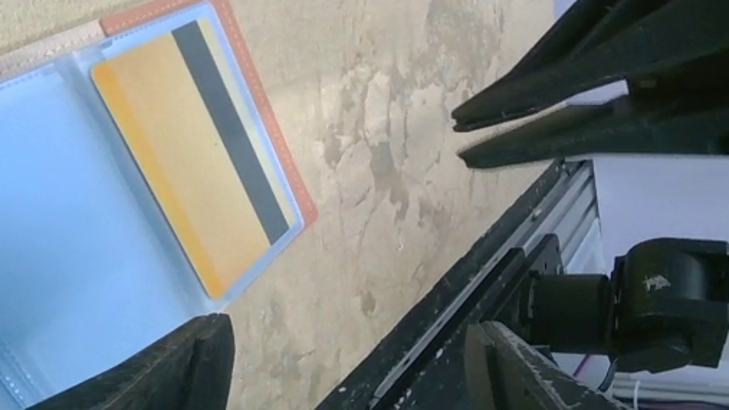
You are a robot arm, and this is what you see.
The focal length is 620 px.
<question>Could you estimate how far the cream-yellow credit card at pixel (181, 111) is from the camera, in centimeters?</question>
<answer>20.7 cm</answer>
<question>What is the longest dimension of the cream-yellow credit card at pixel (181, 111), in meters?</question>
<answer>0.085 m</answer>
